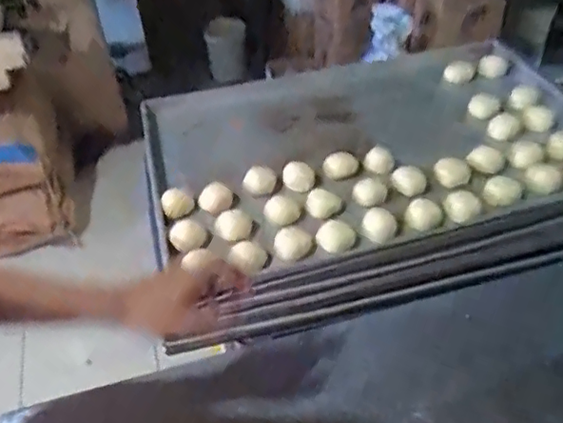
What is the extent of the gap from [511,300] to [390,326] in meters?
0.173

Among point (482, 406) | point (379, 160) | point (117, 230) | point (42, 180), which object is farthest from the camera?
point (117, 230)

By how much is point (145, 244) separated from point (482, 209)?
4.718ft

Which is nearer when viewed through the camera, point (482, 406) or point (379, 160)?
point (482, 406)

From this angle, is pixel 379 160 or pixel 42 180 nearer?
pixel 379 160

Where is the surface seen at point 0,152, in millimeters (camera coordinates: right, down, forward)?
(-872, -182, 1780)

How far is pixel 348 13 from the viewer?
1674mm

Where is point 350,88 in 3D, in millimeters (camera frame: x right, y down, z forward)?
(134, -240, 1118)

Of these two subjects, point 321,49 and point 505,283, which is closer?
point 505,283

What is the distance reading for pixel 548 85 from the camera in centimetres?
97.8

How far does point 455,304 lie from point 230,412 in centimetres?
32.5

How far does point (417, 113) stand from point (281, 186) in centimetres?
32.0

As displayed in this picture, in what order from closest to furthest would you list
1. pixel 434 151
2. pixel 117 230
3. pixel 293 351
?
1. pixel 293 351
2. pixel 434 151
3. pixel 117 230

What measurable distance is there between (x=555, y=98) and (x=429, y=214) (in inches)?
14.96

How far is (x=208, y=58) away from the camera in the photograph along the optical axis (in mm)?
2761

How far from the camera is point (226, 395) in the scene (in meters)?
0.686

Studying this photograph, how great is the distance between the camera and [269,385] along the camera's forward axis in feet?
2.274

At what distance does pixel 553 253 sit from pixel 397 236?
22.3 centimetres

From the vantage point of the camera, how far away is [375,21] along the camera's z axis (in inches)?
62.93

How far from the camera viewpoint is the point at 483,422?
62.7cm

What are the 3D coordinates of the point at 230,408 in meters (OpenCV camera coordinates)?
(-0.060, 0.231, 0.675)

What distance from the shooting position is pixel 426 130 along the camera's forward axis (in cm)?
101.4

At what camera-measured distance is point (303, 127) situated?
94.3cm
